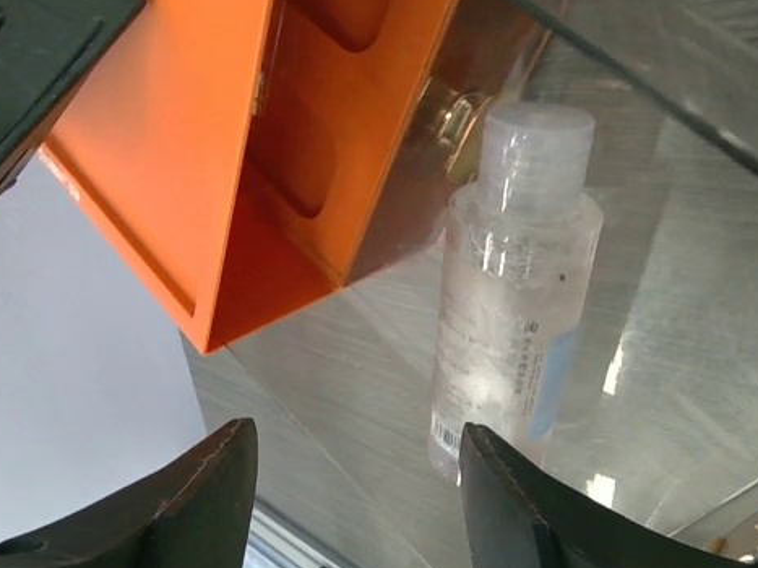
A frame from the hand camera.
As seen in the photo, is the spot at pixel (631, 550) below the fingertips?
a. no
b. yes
b
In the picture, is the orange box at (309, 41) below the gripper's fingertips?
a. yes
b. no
b
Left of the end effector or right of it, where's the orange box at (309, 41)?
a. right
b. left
b
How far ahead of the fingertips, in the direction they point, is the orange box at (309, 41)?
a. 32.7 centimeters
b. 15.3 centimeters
b
